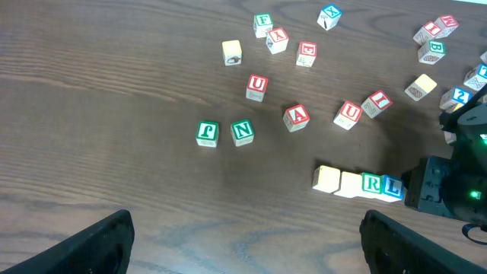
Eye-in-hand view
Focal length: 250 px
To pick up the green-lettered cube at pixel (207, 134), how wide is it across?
1.2 inches

